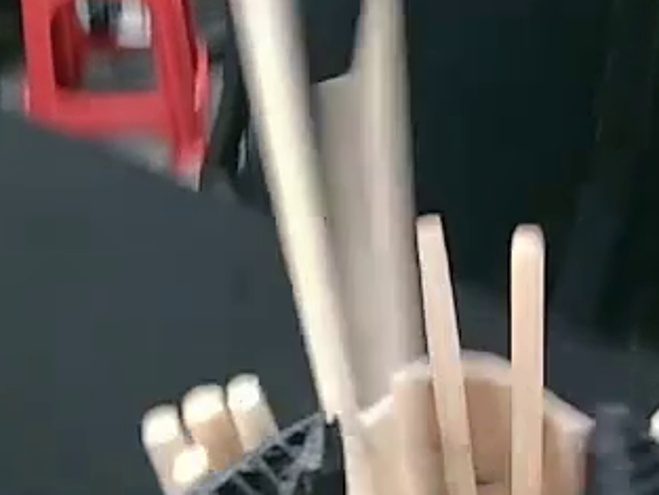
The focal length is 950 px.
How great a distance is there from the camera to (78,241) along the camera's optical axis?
17.52 inches

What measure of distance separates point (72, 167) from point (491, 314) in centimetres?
22.2

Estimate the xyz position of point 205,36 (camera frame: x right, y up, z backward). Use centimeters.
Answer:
(-19.6, 33.7, -158.0)

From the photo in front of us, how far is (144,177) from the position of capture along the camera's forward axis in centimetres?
48.6

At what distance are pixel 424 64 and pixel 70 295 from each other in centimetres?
36.3

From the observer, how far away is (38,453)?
347mm

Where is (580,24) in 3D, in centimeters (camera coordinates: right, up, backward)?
(16.7, 15.0, -62.7)

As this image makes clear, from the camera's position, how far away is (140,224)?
1.496 ft

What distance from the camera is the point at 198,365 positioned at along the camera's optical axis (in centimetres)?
38.3

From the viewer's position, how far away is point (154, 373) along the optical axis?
37.9cm

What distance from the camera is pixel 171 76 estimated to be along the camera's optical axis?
4.891 feet

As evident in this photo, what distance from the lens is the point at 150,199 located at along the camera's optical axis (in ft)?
1.55

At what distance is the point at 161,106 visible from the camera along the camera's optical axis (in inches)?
58.51

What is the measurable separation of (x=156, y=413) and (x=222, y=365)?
33 mm

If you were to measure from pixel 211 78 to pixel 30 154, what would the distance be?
109.4 cm

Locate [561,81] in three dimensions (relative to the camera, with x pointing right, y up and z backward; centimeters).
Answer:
(16.3, 11.8, -66.2)
